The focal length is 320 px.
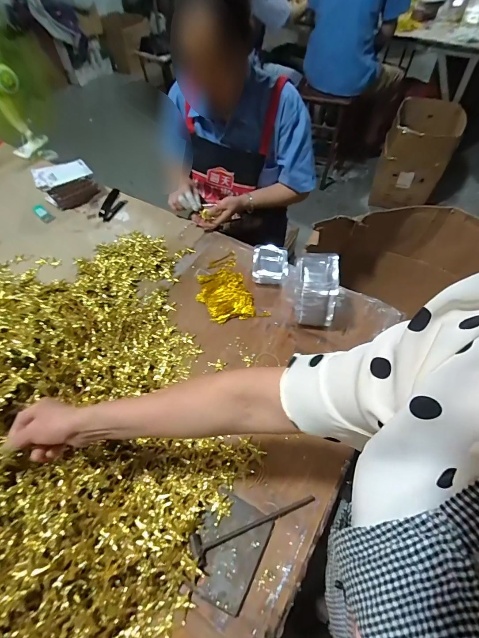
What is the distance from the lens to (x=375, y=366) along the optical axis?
0.784 ft

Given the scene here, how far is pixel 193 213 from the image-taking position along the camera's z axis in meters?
0.900

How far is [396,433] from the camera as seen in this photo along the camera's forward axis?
0.216 meters

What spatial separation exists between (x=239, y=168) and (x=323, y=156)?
1902mm

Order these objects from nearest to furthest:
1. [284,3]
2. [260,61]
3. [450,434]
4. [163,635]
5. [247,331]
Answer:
[450,434] → [163,635] → [247,331] → [284,3] → [260,61]

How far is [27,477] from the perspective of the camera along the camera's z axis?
1.402ft

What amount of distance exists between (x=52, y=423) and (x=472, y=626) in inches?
16.17

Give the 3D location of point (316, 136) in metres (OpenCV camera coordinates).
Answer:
(0.556, -1.320, 2.271)

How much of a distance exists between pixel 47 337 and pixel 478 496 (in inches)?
24.62

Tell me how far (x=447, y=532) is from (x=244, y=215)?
3.103ft

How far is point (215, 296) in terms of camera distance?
0.748m

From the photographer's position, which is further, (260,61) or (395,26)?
(260,61)

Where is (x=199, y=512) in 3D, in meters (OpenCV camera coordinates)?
(-0.064, 0.306, 0.496)

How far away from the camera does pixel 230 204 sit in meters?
0.874

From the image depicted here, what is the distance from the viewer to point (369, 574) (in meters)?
0.205

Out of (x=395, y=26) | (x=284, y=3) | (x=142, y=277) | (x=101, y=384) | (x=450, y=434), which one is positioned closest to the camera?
(x=450, y=434)

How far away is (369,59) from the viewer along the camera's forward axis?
5.673 feet

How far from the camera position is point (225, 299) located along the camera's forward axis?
0.741 metres

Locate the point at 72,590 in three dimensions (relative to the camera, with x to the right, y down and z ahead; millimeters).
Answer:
(-213, 346, 401)

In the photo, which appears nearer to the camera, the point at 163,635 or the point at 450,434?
the point at 450,434

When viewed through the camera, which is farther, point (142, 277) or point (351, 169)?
point (351, 169)

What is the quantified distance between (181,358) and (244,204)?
0.497 m

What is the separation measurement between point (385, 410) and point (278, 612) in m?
0.409
